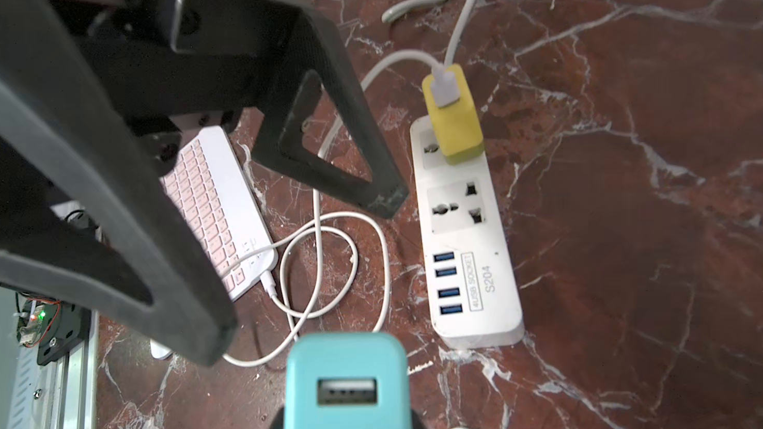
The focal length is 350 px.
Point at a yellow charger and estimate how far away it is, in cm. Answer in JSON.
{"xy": [451, 108], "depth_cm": 20.8}
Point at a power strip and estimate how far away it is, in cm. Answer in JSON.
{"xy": [475, 306], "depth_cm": 19.7}
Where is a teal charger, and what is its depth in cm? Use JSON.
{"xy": [347, 405], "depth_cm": 6.9}
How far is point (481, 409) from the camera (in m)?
0.202
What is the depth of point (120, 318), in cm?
7.2
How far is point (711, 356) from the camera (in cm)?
17.0
